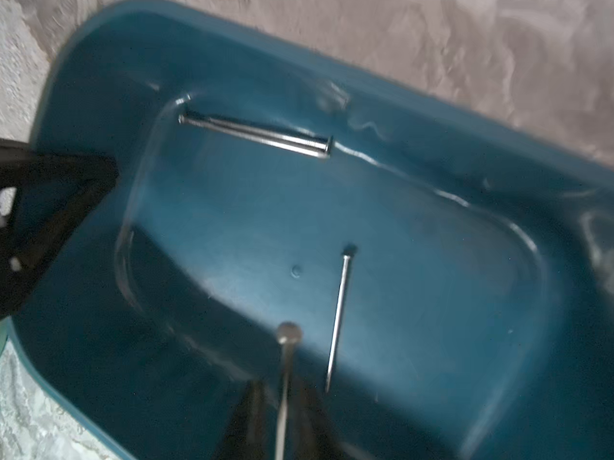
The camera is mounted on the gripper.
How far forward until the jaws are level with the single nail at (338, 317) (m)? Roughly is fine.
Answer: 0.07 meters forward.
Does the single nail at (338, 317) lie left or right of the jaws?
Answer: For the single nail at (338, 317), it's right.
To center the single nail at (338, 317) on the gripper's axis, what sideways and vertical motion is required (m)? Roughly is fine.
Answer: You'd move 0.03 meters right and 0.03 meters down.
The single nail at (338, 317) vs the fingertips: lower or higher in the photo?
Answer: In the photo, the single nail at (338, 317) appears higher than the fingertips.
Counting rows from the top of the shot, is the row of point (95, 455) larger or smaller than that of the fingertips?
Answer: The row number is larger for point (95, 455).
